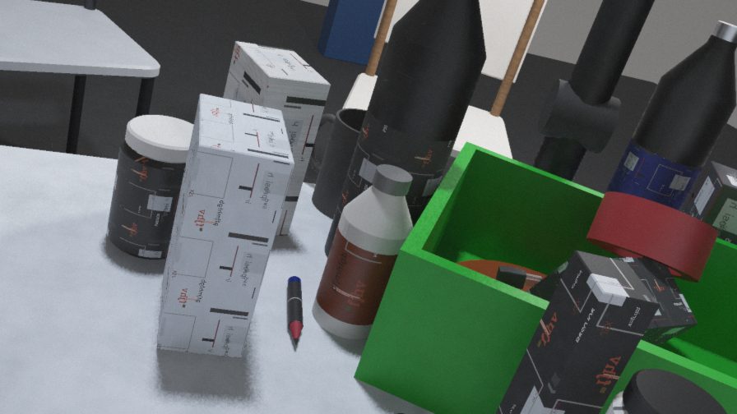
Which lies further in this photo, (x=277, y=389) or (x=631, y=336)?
(x=277, y=389)

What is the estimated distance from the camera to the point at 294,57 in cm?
70.7

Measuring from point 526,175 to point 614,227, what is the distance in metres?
0.133

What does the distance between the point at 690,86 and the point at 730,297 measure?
9.27 inches

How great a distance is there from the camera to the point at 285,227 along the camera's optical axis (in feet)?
2.380

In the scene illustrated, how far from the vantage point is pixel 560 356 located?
42.2 centimetres

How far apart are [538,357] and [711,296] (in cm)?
39.7

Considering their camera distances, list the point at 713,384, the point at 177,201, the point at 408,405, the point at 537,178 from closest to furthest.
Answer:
1. the point at 713,384
2. the point at 408,405
3. the point at 177,201
4. the point at 537,178

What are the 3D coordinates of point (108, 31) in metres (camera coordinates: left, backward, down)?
(0.624, -1.727, -0.421)

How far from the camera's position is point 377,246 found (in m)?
0.569

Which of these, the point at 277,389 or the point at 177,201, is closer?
the point at 277,389

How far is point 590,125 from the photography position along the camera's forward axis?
32.51 inches

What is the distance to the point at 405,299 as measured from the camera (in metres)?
0.528

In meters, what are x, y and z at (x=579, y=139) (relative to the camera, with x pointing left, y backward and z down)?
(-0.246, -0.839, -0.079)

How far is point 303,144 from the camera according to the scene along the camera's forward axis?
2.245 ft

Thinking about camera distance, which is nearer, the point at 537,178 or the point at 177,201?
the point at 177,201

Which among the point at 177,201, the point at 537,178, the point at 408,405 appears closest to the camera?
the point at 408,405

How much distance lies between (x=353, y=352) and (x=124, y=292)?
19.0cm

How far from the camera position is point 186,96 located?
9.161 feet

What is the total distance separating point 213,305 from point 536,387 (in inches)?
9.11

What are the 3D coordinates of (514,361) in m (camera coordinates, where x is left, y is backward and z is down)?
(-0.105, -0.520, 0.112)

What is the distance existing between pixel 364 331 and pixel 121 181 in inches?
9.39

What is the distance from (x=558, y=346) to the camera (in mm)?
426
